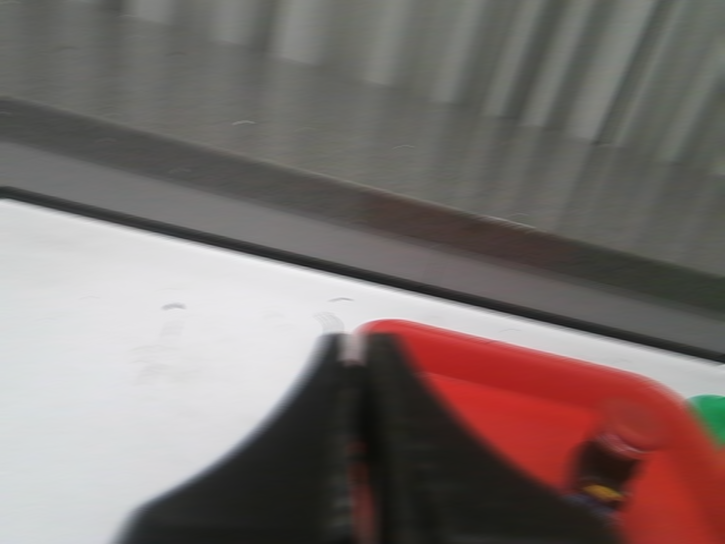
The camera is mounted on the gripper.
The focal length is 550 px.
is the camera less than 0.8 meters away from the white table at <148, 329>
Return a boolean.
True
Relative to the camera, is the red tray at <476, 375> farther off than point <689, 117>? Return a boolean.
False
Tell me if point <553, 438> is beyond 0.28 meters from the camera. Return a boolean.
True
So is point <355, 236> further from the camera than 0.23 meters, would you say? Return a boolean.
True
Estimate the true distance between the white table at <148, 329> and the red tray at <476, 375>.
0.250 meters.
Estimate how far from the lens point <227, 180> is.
0.516 meters.
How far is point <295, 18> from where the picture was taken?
1.052 meters.
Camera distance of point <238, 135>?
0.562 meters.
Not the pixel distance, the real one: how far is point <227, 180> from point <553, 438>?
0.349 meters.
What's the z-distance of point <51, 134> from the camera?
0.504 meters.
